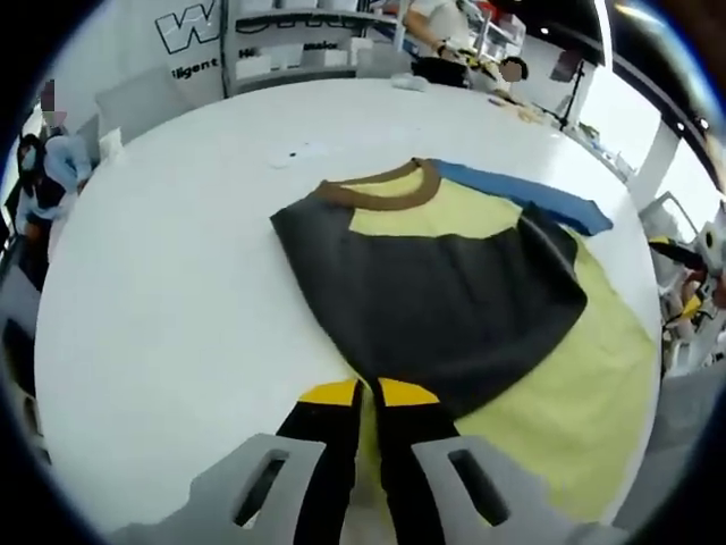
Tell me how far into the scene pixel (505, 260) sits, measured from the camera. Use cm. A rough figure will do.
18 centimeters

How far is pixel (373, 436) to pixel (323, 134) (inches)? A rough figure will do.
14 inches

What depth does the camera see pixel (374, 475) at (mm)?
90 millimeters

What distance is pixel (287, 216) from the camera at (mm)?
185 millimeters

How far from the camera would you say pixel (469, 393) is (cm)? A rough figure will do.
12 centimeters

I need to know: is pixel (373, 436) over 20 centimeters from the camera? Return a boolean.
false

